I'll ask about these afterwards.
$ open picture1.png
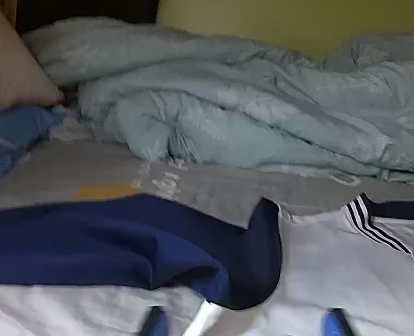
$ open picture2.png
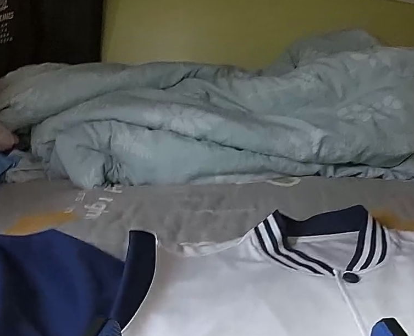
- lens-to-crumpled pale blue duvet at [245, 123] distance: 67 cm
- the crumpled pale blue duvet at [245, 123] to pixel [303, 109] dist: 16 cm
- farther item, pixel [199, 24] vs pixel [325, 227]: Pixel [199, 24]
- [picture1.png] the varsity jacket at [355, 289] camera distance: 34 cm
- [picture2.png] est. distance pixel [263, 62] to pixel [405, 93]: 48 cm
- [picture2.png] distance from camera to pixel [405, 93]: 64 cm
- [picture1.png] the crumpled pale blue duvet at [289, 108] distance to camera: 64 cm
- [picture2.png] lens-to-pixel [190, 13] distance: 99 cm
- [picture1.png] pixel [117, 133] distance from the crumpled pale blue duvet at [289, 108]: 35 cm
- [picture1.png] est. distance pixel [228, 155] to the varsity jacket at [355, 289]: 38 cm
